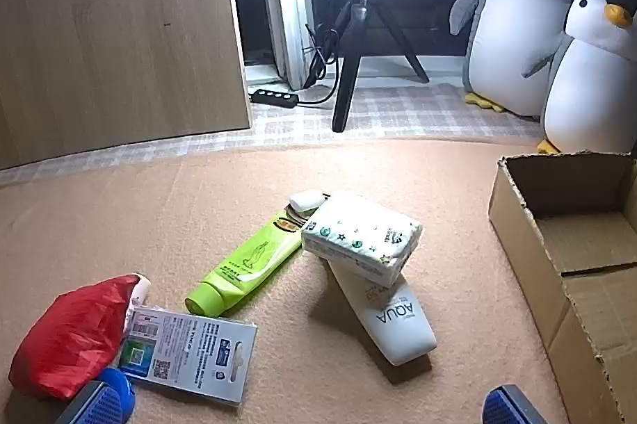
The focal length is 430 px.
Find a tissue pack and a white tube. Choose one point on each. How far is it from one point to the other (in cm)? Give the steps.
Tissue pack: at (361, 235), depth ≈ 29.4 cm
White tube: at (393, 326), depth ≈ 28.2 cm
Gap across the image ≈ 6.4 cm
Depth gap = 29.4 − 28.2 = 1.2 cm
Distance = √(gap across the image² + depth gap²) = √(6.4² + 1.2²) = 6.5 cm
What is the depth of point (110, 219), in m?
0.43
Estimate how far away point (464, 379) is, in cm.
27.3
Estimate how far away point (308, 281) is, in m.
0.35
